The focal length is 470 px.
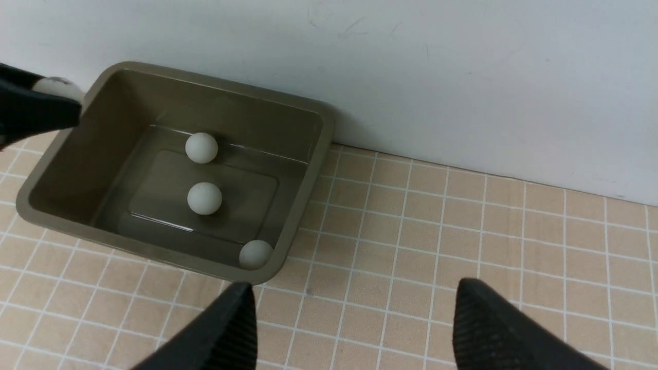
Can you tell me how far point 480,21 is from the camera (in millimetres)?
408

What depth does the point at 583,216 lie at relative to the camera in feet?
1.850

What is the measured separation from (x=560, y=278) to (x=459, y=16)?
1.028 ft

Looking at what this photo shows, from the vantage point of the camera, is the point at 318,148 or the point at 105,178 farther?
the point at 105,178

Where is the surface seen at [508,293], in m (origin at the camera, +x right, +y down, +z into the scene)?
(0.189, 0.112, 0.524)

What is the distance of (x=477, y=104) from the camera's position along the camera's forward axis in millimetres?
499

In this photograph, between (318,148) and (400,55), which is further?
(318,148)

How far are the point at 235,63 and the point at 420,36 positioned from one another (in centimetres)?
22.5

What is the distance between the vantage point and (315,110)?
0.545 meters

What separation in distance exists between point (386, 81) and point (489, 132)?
0.437 feet

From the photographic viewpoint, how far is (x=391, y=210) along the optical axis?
0.578 metres

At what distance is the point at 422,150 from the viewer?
59.6cm

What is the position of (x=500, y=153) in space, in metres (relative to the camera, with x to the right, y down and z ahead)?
(0.194, -0.048, 0.559)

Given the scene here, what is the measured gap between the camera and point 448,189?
59.0 cm

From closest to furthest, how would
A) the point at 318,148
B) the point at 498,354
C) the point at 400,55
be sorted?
the point at 498,354, the point at 400,55, the point at 318,148

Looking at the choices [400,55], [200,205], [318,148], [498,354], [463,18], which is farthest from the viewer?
[200,205]

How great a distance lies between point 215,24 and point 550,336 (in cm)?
49.3

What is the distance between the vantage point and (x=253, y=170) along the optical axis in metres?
0.614

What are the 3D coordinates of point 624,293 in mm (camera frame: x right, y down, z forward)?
(316, 111, 519)

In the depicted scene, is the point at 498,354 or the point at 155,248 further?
the point at 155,248

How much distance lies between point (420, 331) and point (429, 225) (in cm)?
12.7

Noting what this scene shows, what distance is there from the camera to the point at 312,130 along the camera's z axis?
0.566 m

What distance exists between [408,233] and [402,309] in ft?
0.307
